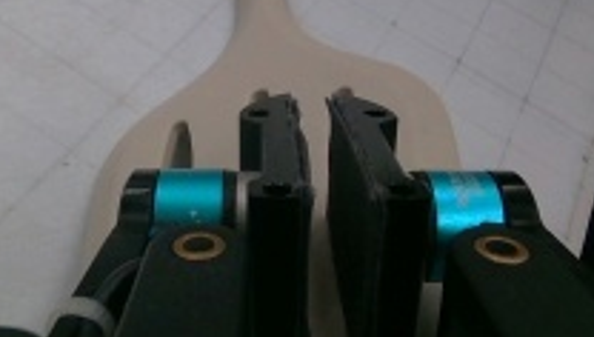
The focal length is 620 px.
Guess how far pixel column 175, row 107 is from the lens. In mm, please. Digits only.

164

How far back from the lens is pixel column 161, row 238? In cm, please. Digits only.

7.0

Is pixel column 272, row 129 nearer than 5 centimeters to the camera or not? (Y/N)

N

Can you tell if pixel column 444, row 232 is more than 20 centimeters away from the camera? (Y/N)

N

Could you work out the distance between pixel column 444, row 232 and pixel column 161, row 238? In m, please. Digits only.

0.036

